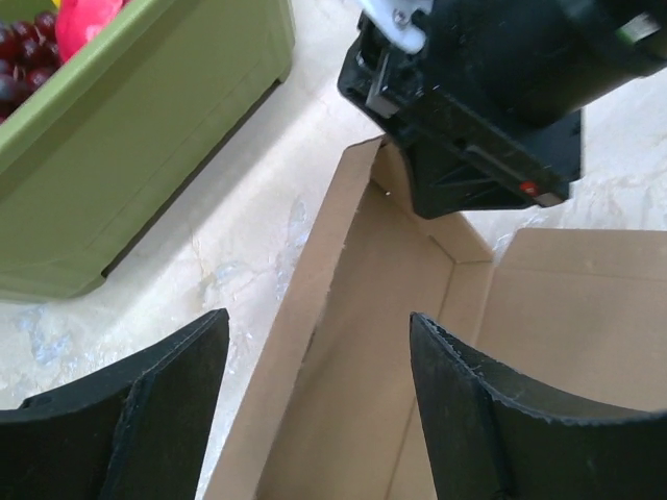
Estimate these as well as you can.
What's the range from the camera to the spot at (603, 248) in millimeters? Roughly is fine.
Close to 244 millimetres.

Not the pixel distance, the real one: how far is the spot at (311, 250) from the spot at (359, 385) in millimeters? Roughly is fine.
My estimate is 97 millimetres.

I need the depth offset of the spot at (202, 222) relative to the spot at (311, 250), please. (Unit: millimeters) Roughly is fine.
Just about 160 millimetres.

Tell me which of the spot at (82, 356) and the spot at (46, 259) sits nearer to the lens.
The spot at (46, 259) is closest.

